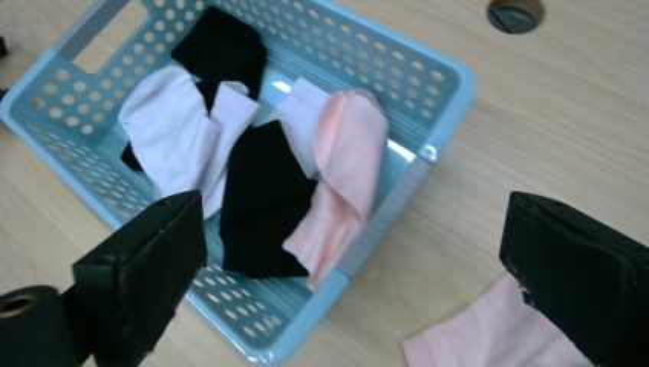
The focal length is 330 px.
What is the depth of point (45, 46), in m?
0.392
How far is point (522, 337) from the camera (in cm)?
22.7
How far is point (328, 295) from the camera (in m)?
0.177
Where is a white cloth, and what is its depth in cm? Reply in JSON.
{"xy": [182, 139], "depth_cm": 27.8}
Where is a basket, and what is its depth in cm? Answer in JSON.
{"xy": [329, 46], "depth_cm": 27.1}
